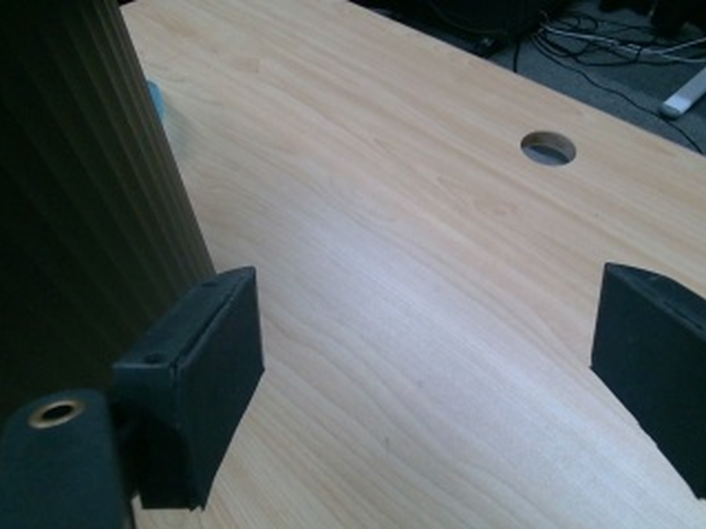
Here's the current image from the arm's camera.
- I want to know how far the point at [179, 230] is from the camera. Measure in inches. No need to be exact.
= 9
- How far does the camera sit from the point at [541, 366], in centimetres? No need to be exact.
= 30
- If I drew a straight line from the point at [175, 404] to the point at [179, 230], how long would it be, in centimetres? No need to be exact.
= 18
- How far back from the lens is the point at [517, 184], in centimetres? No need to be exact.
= 40
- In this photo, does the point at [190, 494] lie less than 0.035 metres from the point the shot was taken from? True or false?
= False
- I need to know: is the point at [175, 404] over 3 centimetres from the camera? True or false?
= True
